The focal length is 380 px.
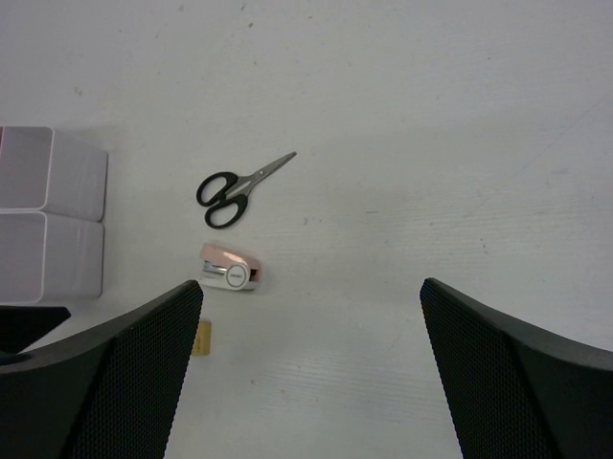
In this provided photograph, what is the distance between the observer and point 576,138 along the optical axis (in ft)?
0.932

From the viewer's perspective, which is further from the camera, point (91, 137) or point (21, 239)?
point (91, 137)

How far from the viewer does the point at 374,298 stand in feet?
1.063

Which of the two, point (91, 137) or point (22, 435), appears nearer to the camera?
point (22, 435)

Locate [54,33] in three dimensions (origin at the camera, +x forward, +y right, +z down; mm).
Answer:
(533, -372, -289)

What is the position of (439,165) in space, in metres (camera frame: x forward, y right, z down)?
(0.318, 0.106, -0.059)

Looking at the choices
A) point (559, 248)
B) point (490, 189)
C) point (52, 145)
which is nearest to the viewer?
point (559, 248)

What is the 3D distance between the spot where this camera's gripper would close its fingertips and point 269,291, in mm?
218

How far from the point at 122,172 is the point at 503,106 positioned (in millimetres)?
414

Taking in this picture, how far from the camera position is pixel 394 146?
33.5 cm

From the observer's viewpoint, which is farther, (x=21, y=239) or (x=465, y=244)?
(x=21, y=239)

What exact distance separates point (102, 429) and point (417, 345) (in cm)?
26.5

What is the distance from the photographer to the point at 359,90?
1.159ft

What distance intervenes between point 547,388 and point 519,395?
1.1 cm

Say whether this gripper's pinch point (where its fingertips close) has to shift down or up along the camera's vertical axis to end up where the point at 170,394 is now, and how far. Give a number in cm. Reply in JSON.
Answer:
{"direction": "down", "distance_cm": 3.2}

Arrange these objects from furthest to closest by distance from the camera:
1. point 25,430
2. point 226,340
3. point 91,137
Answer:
1. point 91,137
2. point 226,340
3. point 25,430

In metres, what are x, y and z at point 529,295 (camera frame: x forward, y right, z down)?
(0.282, 0.162, 0.045)

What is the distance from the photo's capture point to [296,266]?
0.354m

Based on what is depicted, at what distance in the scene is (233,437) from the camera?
35.4 cm

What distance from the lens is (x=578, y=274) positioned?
0.272m

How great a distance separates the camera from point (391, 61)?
1.134ft

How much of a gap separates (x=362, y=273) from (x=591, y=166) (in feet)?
0.632

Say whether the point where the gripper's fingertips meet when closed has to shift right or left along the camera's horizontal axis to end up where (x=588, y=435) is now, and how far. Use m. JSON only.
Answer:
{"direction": "right", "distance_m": 0.046}

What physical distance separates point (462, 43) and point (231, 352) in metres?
0.353

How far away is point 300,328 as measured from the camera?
34.5cm

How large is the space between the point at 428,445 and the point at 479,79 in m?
0.302

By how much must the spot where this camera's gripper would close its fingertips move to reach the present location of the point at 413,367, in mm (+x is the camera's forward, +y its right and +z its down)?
(156, 82, 90)
